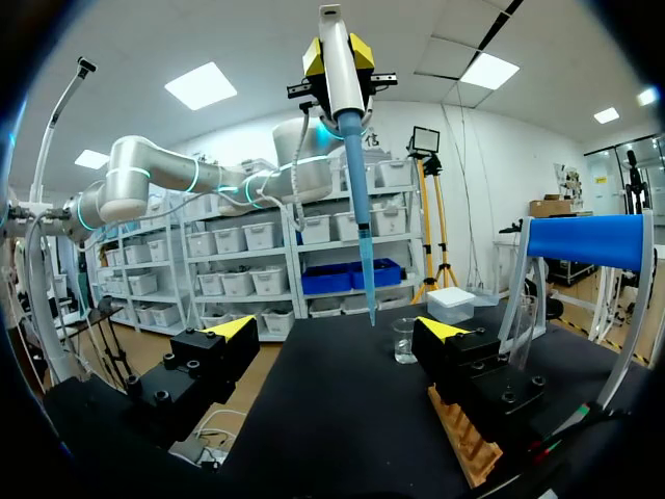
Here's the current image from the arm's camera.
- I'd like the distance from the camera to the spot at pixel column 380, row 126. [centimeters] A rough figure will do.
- 231 centimeters.
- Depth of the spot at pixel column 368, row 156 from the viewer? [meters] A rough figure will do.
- 2.30 meters.
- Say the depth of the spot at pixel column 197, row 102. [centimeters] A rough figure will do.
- 163 centimeters.
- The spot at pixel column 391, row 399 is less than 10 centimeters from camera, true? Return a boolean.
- False
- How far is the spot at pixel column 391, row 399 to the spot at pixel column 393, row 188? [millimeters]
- 1730 millimeters.
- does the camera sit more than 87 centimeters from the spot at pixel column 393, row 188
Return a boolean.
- True
